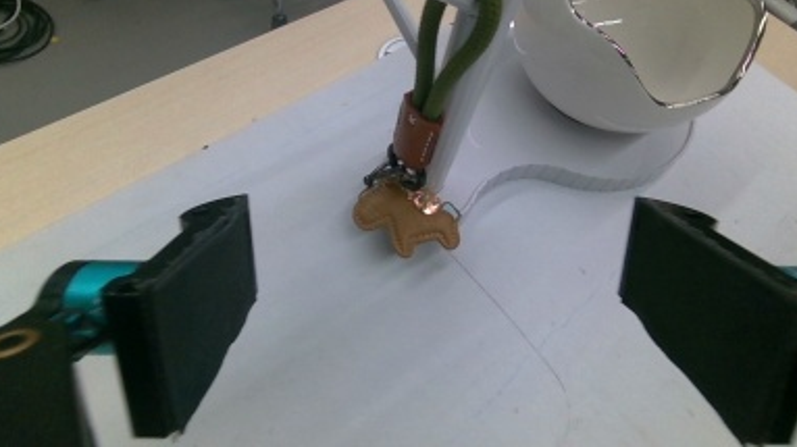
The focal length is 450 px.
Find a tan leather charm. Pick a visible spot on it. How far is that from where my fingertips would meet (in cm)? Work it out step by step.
Where the fingertips would meet: at (431, 227), depth ~ 11.4 cm
Tan leather charm: at (417, 134), depth ~ 19.5 cm
Ahead = object depth - fingertip depth = 19.5 - 11.4 = 8.1 cm
Right of the fingertips ~ 0.1 cm
Down from the fingertips ~ -3.5 cm
Straight-line distance = sqrt(ahead**2 + right**2 + down**2) = sqrt(8.1**2 + 0.1**2 + (-3.5)**2) = 8.8 cm
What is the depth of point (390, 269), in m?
0.242
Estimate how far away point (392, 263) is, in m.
0.244
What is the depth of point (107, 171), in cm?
26.8
